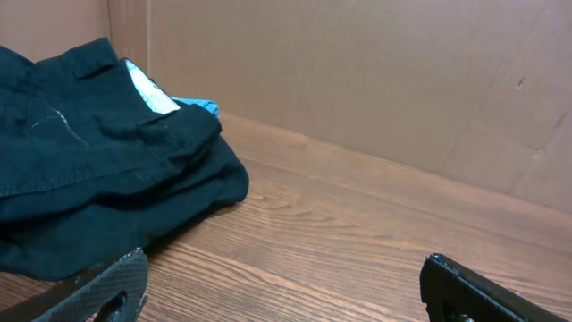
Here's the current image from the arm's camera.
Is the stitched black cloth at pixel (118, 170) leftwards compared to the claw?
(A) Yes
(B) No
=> (A) Yes
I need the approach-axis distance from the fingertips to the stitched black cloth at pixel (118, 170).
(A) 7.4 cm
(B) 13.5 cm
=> (B) 13.5 cm
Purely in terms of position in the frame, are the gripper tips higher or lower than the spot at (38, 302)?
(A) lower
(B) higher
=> (B) higher
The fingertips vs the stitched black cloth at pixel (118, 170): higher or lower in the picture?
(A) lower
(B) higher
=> (A) lower
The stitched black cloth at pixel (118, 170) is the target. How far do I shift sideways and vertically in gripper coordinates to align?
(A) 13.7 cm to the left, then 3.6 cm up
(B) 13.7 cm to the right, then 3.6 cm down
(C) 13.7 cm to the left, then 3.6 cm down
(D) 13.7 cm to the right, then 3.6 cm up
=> (C) 13.7 cm to the left, then 3.6 cm down
